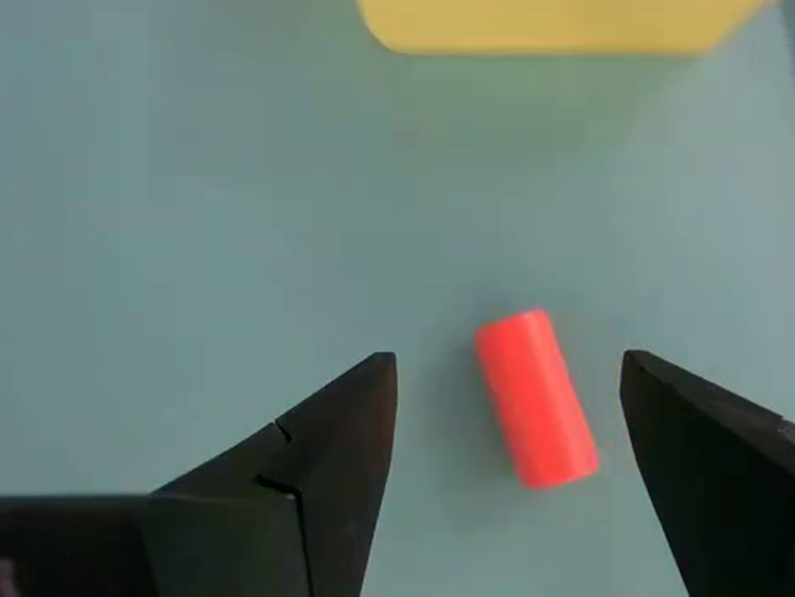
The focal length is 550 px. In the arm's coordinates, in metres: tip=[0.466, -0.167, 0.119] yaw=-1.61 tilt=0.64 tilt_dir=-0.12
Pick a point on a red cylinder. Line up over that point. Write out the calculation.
Red cylinder: at (539, 412)
Where the gripper would land: (479, 413)
Offset right in the picture ≈ 0.021 m
Offset up in the picture ≈ -0.001 m
Picture right, in the arm's axes = (cos(yaw), sin(yaw)) = (cos(-1.61), sin(-1.61)) = (-0.039, -0.999)
Picture up, in the arm's axes = (-sin(yaw), cos(yaw)) = (0.999, -0.039)
Move = offset right · picture right + offset up · picture up = 0.021 · (-0.039, -0.999) + (-0.001) · (0.999, -0.039) = (-0.002, -0.021) m
Goal = tip + move = (0.466, -0.167) + (-0.002, -0.021) = (0.464, -0.188) m
Length of the move = √((-0.002)² + (-0.021)²) = 0.021 m
Already lined up (within 0.02 m)? 0.021 ≥ 0.02, so no
